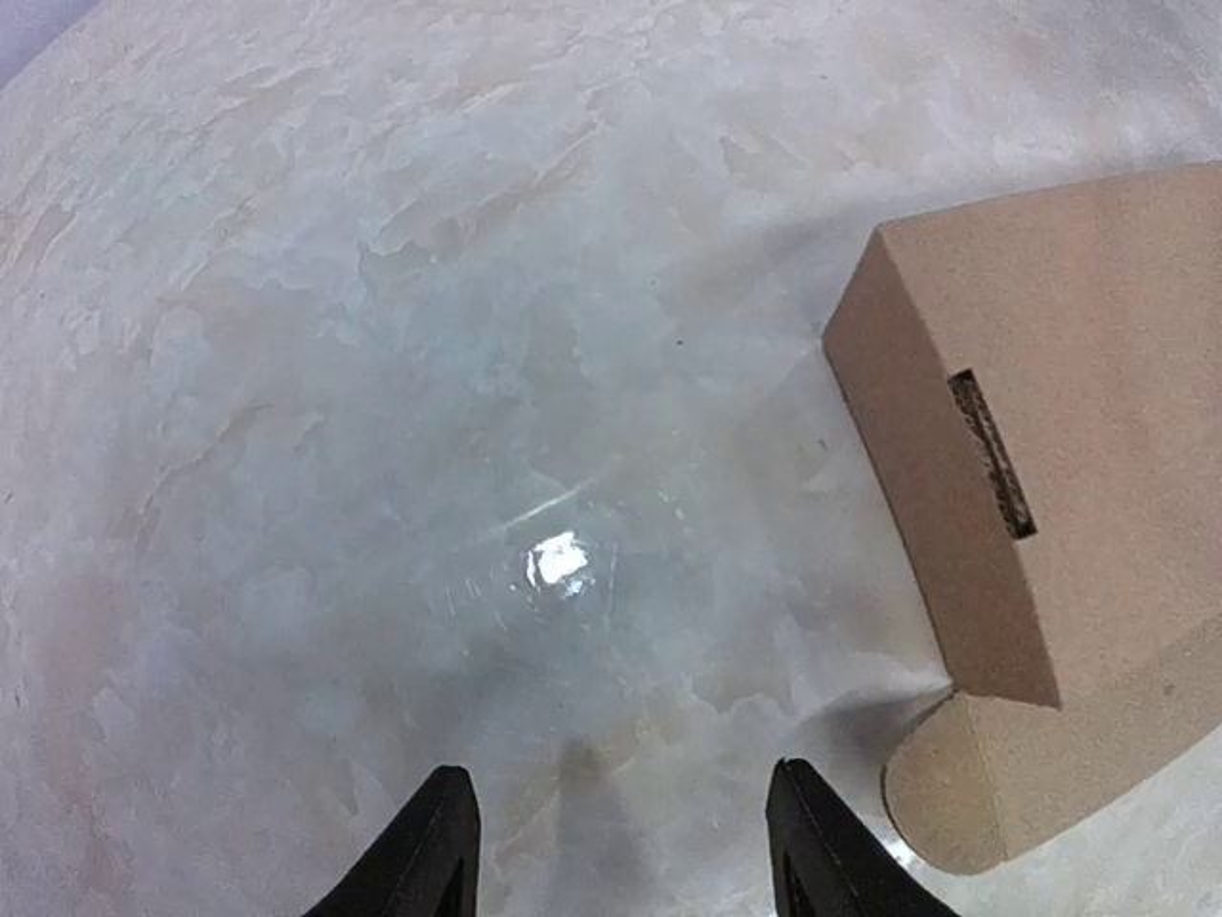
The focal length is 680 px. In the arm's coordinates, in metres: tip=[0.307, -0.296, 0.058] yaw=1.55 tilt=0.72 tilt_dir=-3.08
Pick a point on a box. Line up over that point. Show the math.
Box: at (1024, 344)
Where the gripper would land: (638, 740)
Error right in the image ≈ 0.075 m
Error up in the image ≈ 0.070 m
Image right, in the arm's axes = (cos(yaw), sin(yaw)) = (cos(1.55), sin(1.55)) = (0.021, 1.000)
Image up, in the arm's axes = (-sin(yaw), cos(yaw)) = (-1.000, 0.021)
Move = error right · image right + error up · image up = 0.075 · (0.021, 1.000) + 0.070 · (-1.000, 0.021) = (-0.068, 0.076) m
Goal = tip + move = (0.307, -0.296) + (-0.068, 0.076) = (0.239, -0.220) m
Length of the move = √((-0.068)² + 0.076²) = 0.102 m
Lined up before moving (within 0.02 m)? 0.102 ≥ 0.02, so no
